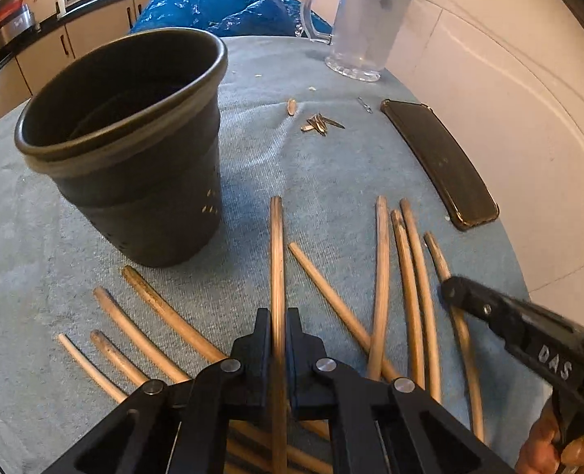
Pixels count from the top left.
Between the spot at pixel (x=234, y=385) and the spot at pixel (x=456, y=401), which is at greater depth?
spot at pixel (x=456, y=401)
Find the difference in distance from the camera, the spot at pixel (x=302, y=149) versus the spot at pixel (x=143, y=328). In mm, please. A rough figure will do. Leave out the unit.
73
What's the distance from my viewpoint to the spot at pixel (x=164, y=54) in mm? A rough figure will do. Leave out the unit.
76
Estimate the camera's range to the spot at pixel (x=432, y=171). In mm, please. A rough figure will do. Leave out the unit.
198
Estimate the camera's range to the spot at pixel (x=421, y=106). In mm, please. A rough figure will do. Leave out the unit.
251
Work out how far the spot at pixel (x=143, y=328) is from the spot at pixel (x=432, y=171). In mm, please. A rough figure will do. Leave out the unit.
250
